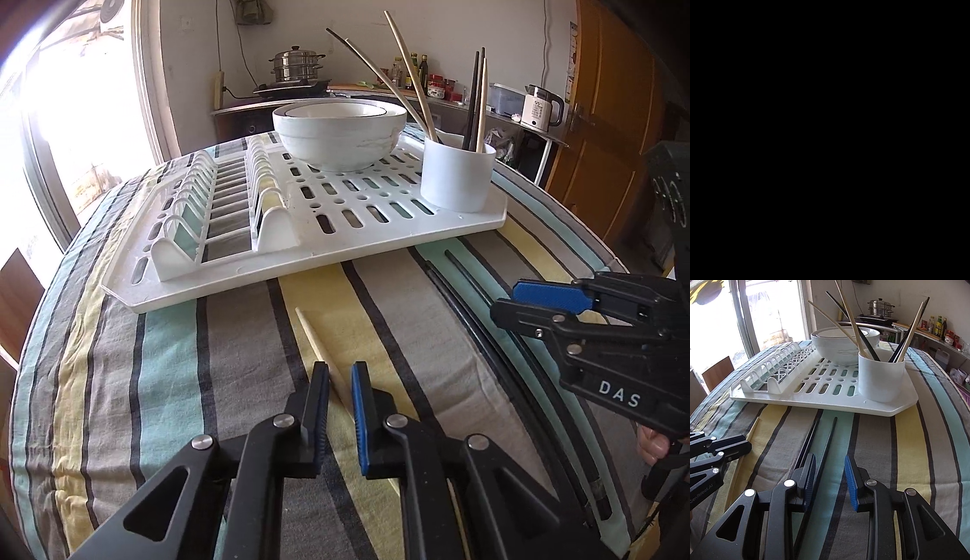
Relative to the camera, the holder cup at (458, 179) sits at a depth of 19.5 centimetres.
Taking depth into account, the holder cup at (458, 179) and the black chopsticks at (468, 276) are 8.9 centimetres apart.
From the viewpoint of this photo, the black chopsticks at (468, 276) is 17.6 centimetres away.
The vector from the wooden chopstick at (311, 334) to the drying rack at (258, 278) has a length of 5.1 centimetres.
In terms of distance to the camera, between the wooden chopstick at (311, 334) and the point at (302, 487) the larger belongs to the wooden chopstick at (311, 334).
From the lens, the drying rack at (258, 278) is about 16.2 centimetres away.
Between the point at (261, 261) and the point at (302, 487), the distance is 14.0 centimetres.
When the point at (249, 320) and the point at (387, 487) are compared by camera distance, the farther is the point at (249, 320).
